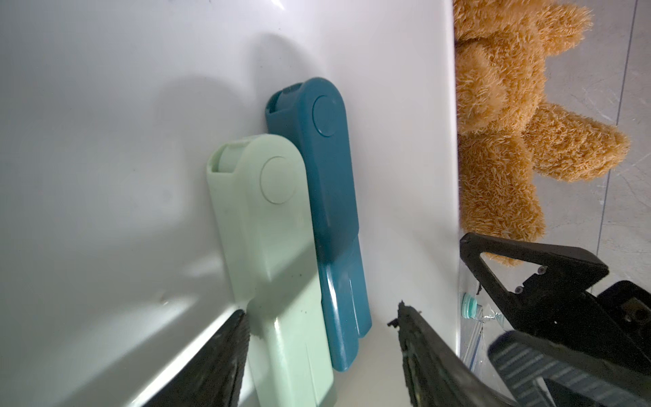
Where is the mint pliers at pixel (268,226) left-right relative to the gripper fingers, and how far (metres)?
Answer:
0.019 m to the left.
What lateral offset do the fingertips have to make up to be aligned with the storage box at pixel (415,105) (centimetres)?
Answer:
3.6 cm to the right.
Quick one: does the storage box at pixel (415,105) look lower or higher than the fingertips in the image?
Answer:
Higher.
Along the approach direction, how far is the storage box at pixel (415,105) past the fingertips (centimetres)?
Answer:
3.5 cm.
